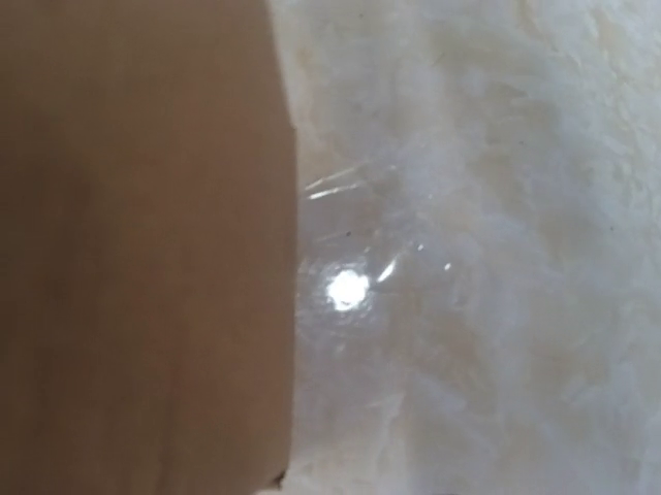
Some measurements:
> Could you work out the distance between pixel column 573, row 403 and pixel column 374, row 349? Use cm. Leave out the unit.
9.1
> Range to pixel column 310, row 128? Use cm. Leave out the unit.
23.3
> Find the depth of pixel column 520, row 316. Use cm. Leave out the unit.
21.8
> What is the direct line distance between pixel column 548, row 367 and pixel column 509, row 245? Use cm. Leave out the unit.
5.6
